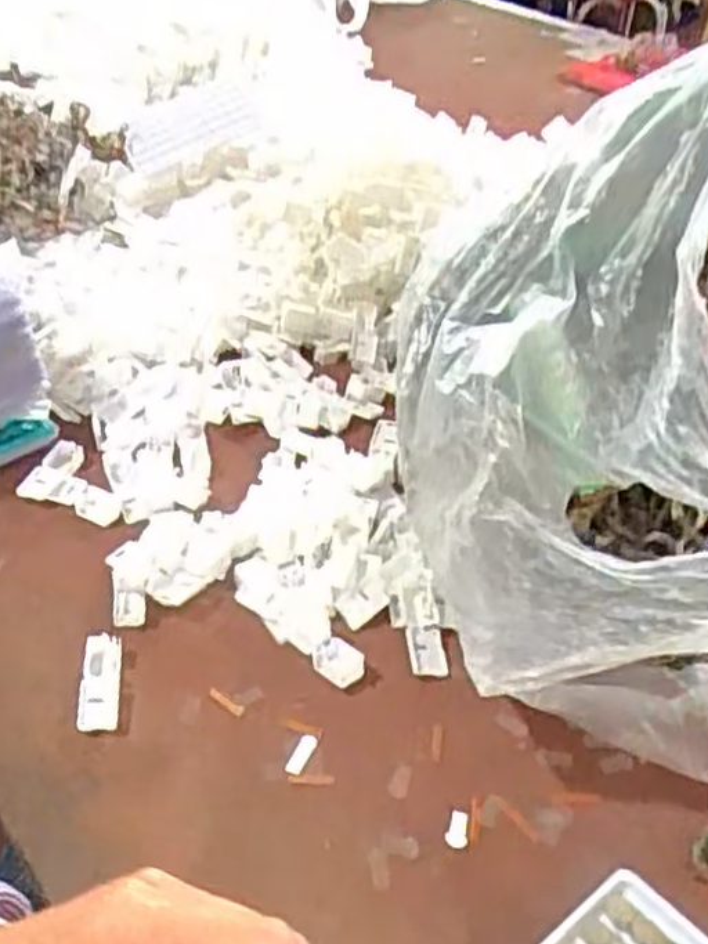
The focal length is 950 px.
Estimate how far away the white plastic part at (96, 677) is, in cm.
49.8
